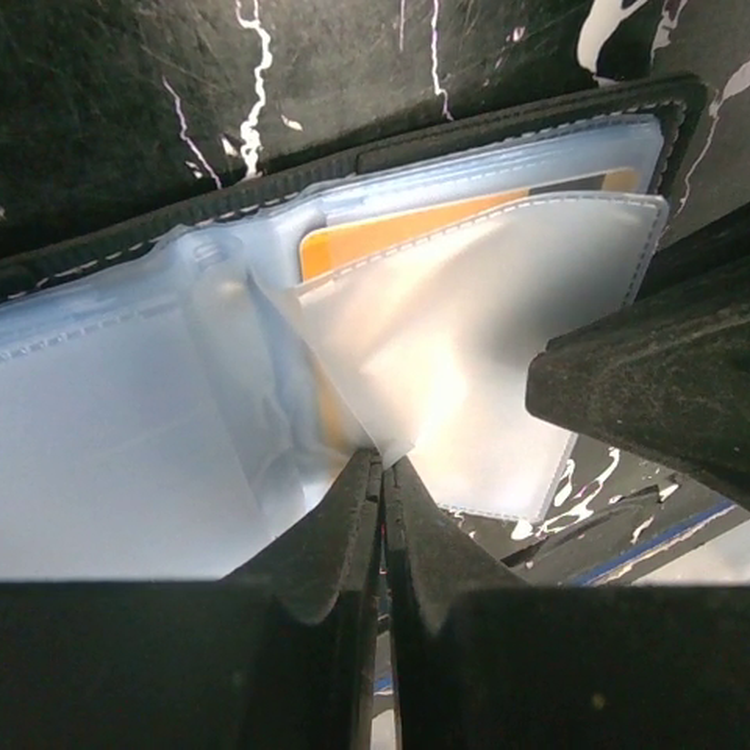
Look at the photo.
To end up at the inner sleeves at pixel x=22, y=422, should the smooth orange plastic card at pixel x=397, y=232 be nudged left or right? left
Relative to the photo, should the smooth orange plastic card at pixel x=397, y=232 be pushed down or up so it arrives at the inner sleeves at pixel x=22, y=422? down
